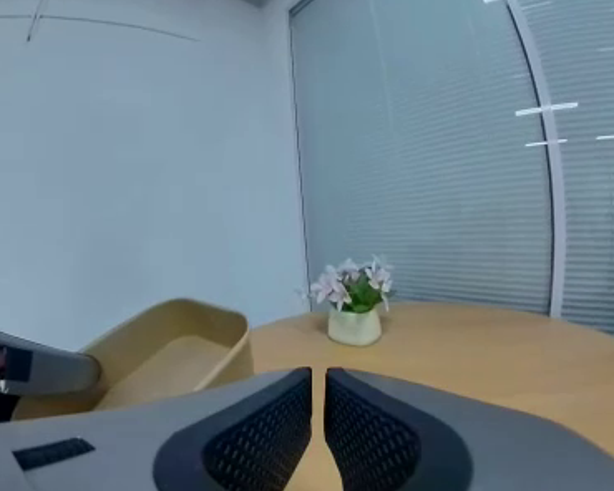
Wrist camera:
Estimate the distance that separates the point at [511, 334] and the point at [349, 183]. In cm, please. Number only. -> 79.2
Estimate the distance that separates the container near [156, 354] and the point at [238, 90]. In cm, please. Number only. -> 136.3
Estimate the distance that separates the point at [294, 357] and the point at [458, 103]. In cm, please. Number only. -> 88.9
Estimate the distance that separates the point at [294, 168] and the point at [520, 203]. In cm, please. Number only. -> 96.8
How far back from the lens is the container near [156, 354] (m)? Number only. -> 0.202
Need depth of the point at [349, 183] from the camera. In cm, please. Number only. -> 102.1
